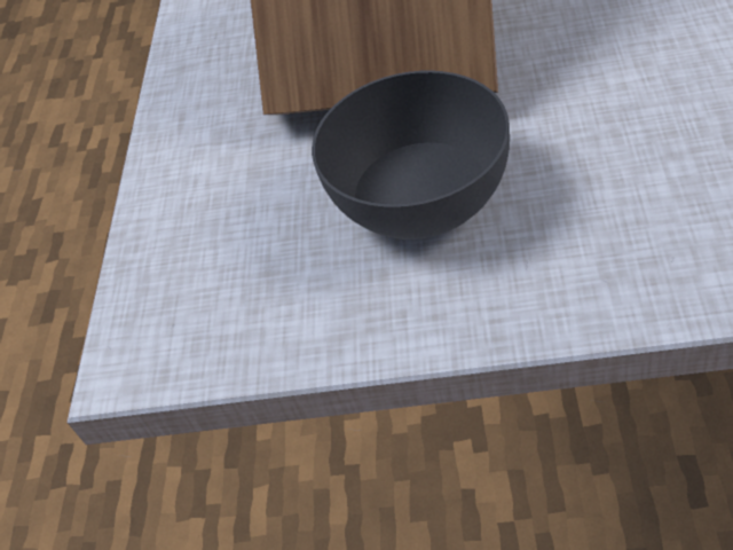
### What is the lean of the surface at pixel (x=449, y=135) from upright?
37 deg

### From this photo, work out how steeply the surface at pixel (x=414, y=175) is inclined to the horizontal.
0 deg

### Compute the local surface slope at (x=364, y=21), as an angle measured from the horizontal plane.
50 deg

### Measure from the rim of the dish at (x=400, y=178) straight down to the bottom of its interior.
1.7 inches

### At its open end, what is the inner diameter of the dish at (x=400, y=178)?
4.4 inches

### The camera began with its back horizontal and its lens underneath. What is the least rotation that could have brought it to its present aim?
41 deg

